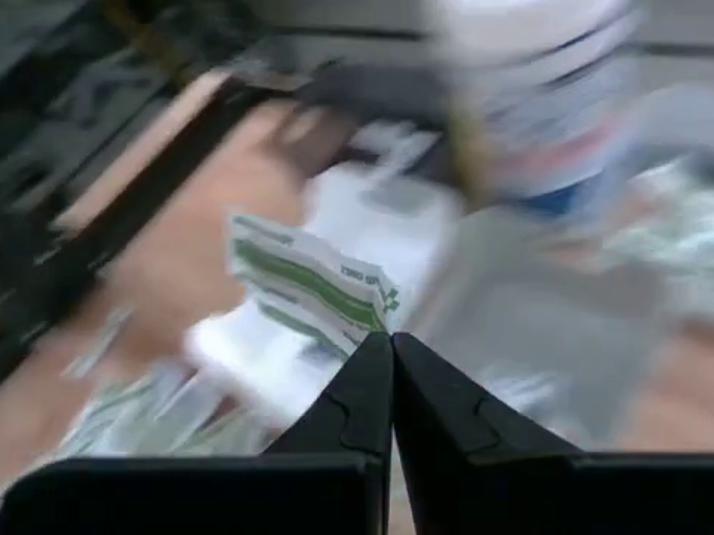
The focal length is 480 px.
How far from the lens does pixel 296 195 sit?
53.7 centimetres

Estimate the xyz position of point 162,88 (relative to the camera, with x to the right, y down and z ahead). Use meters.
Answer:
(-1.153, -1.063, 2.828)

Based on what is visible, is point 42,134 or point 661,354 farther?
point 42,134

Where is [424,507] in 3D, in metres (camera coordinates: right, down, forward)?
(0.011, 0.039, 0.077)

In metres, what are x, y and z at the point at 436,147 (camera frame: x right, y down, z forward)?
(0.081, -0.122, 0.493)

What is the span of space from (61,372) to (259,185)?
298mm

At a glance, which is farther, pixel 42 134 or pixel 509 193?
pixel 42 134

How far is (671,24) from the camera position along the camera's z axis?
5.390ft

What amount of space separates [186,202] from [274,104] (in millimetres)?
183

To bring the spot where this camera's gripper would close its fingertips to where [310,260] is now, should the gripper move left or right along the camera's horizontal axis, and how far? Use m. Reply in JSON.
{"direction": "left", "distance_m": 0.023}

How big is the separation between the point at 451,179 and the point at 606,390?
233 millimetres

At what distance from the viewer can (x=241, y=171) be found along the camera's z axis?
60.0 cm

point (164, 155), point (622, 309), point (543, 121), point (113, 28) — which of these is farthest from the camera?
point (113, 28)

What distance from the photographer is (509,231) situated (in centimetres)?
33.3

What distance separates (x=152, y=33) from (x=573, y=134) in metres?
3.103

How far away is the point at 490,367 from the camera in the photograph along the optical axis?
1.139ft

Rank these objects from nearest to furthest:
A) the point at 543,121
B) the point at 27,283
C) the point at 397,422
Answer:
the point at 397,422, the point at 543,121, the point at 27,283

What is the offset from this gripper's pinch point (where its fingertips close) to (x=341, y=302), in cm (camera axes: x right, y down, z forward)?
(-1.4, -0.8, 3.2)

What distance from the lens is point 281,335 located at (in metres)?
0.427

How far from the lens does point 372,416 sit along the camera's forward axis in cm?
6.7

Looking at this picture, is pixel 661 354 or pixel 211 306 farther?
pixel 211 306

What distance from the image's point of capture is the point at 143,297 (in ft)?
1.742

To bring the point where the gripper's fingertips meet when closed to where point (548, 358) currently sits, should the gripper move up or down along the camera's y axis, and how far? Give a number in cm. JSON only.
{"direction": "down", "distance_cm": 4.6}

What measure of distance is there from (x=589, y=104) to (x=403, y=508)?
28.1 centimetres

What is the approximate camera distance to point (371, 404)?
0.231 ft

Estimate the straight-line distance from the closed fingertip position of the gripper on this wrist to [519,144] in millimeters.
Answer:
238

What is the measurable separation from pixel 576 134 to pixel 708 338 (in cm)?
15.9
